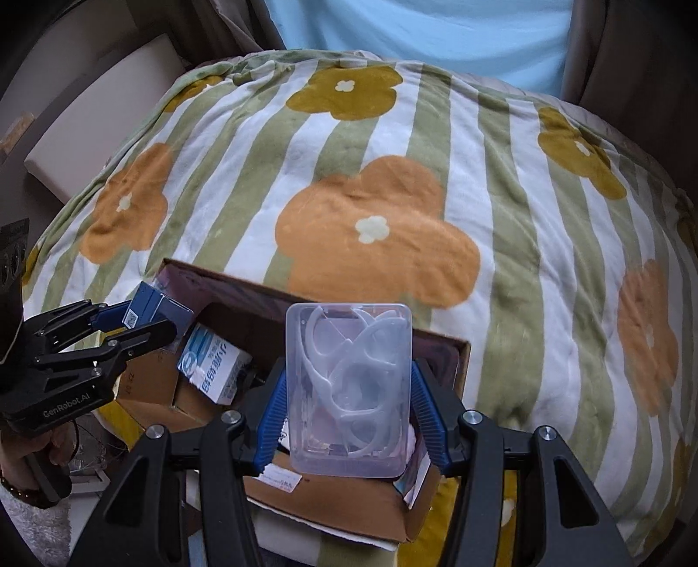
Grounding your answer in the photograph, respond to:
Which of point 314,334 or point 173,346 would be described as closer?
point 314,334

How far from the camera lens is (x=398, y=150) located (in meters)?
0.382

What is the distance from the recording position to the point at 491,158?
372mm

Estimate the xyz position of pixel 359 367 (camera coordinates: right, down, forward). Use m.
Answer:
(0.004, 0.032, 0.119)

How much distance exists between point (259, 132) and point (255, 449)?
52.1 centimetres

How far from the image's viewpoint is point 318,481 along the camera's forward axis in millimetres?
202

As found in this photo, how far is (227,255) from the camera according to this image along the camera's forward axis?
35.2 centimetres

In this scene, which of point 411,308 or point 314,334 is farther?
point 411,308

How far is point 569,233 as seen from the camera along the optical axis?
293 millimetres

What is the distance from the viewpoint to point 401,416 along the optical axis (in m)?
0.112

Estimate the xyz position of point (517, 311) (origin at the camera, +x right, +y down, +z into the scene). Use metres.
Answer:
(0.193, 0.016, 0.264)

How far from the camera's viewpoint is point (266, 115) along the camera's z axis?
1.435 feet

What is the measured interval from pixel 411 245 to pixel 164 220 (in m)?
0.457

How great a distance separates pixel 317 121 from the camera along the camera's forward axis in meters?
0.435

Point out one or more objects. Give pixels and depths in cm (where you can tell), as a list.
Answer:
- blue box (149, 304): 14.7 cm
- white-blue medicine carton (214, 362): 26.5 cm
- beige wall panel (101, 114)
- cardboard box (332, 503): 17.3 cm
- light blue curtain (415, 31)
- striped flower blanket (375, 196): 37.0 cm

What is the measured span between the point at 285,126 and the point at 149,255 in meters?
0.353

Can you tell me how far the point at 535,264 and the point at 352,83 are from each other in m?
0.535

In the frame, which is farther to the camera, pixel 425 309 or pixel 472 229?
pixel 472 229
